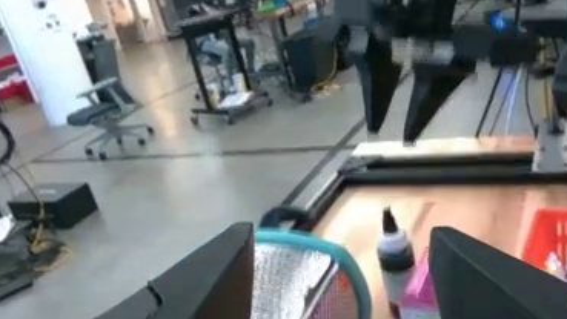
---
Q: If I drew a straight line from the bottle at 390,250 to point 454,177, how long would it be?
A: 1.0 feet
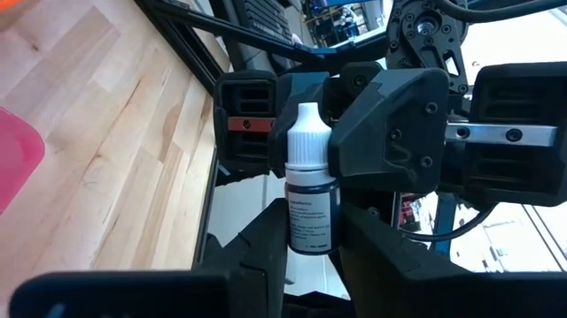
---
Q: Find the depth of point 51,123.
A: 0.9 feet
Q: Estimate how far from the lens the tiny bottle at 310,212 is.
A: 0.3 feet
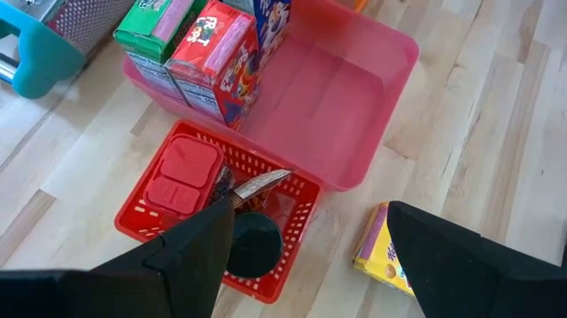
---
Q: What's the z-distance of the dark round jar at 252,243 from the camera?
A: 0.6 feet
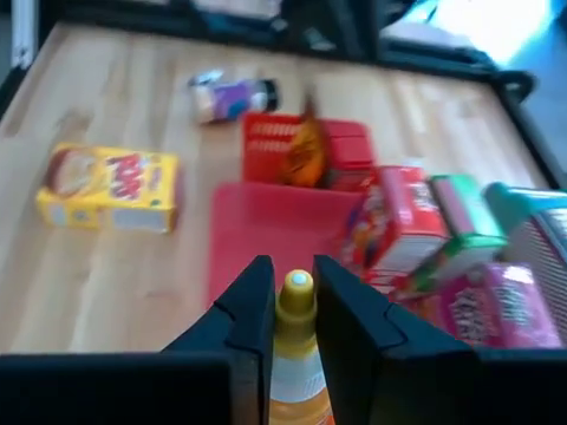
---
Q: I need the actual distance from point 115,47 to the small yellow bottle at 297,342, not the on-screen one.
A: 1.9 feet
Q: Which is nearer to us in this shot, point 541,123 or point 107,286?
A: point 107,286
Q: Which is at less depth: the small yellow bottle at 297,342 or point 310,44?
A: the small yellow bottle at 297,342
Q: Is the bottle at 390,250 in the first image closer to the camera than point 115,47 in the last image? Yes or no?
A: yes
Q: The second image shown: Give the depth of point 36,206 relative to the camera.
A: 0.8 feet
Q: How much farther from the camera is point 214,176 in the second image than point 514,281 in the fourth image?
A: 0.8 feet
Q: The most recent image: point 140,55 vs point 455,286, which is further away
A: point 140,55
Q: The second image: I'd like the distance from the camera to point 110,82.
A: 1.2 feet
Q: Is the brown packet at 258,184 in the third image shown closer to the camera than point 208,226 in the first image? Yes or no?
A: yes
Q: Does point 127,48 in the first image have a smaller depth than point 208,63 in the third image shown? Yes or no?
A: no
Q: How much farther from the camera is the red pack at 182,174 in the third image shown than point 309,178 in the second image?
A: 0.5 feet
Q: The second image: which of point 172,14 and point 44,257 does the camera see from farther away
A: point 172,14
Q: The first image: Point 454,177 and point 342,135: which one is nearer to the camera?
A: point 454,177
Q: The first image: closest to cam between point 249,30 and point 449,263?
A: point 449,263
